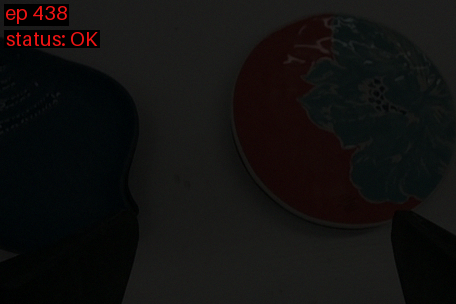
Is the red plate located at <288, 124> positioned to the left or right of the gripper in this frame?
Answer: right
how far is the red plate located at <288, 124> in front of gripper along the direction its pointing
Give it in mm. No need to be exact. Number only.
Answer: 199
